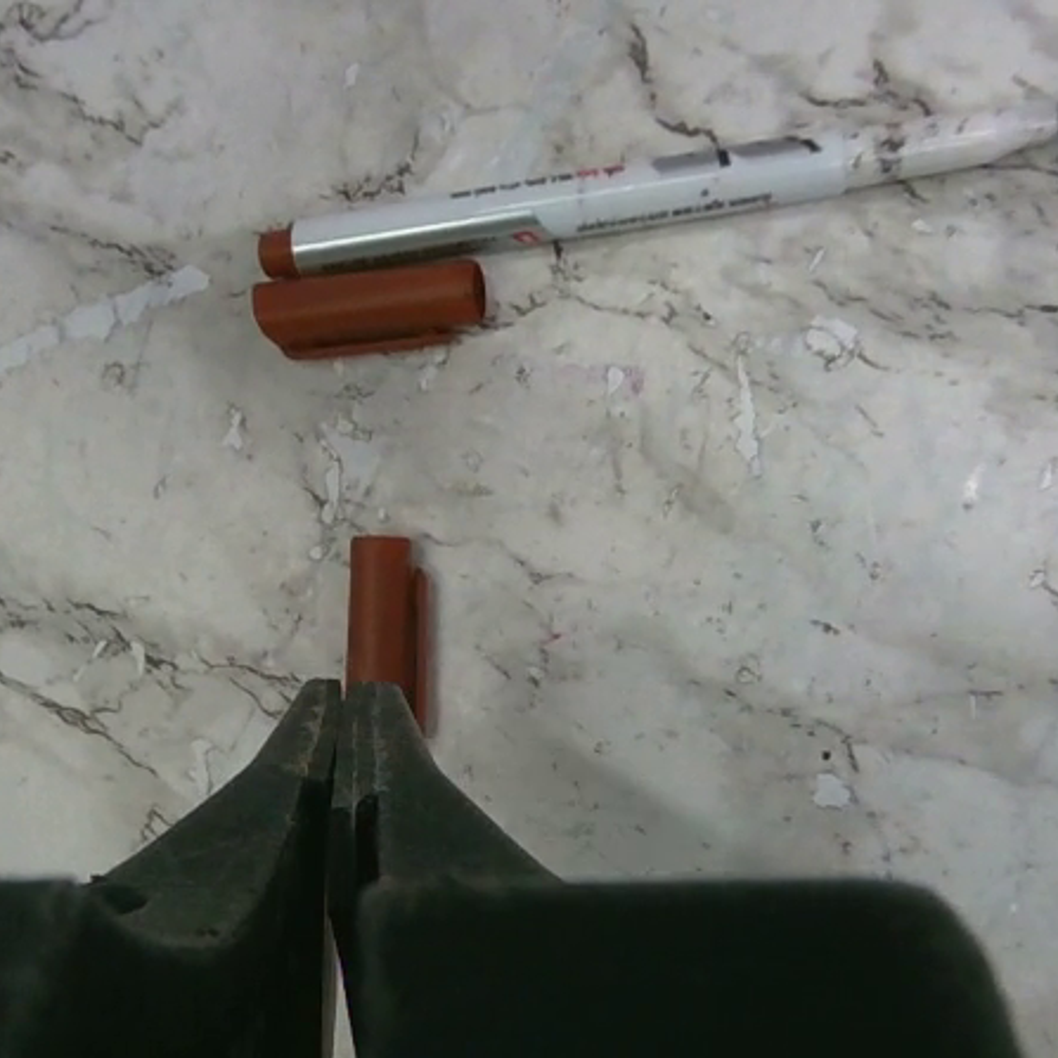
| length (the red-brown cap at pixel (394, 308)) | 4 centimetres |
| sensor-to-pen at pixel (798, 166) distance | 16 centimetres |
